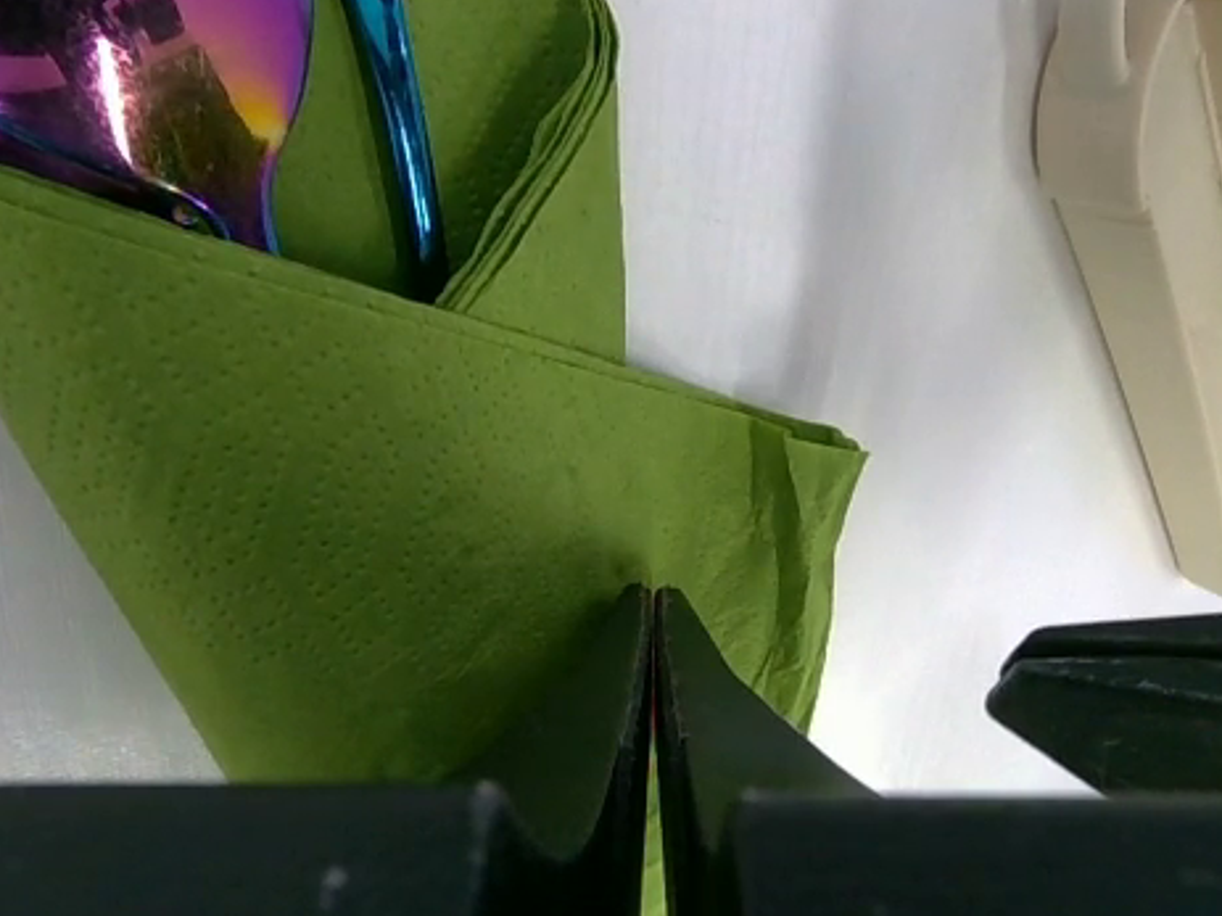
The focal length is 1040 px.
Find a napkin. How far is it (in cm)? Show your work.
Pixel: (360, 508)
Opposite edges: (69, 523), (619, 209)
Size in pixels = √((619 - 69)² + (523 - 209)²) = 633 px
Physical size ≈ 7.0 cm
Depth = focal length × physical size / size in pixels = 1040 × 7.0 / 633 = 11.5 cm
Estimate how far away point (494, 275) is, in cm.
11.5
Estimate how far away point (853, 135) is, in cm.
15.3
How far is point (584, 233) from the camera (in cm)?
12.5
